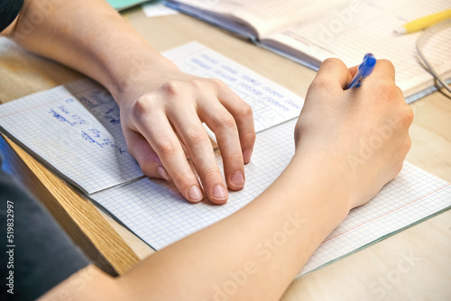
Compared with the spot at pixel (259, 221), is the spot at pixel (430, 56) farther from the camera? True or false? -> True
Is the blue ballpoint pen less than 40 cm from the camera? True or false? -> False
Give me the range from the camera to the spot at pixel (106, 223). -> The spot at pixel (106, 223) sits about 56.2 cm away.
What's the as-the-crow-flies distance from the blue ballpoint pen @ (363, 71) to the spot at pixel (259, 221)? -> Around 14.7 cm.
Need depth of the spot at pixel (120, 254) from the camera. -> Somewhere near 53.8 cm.
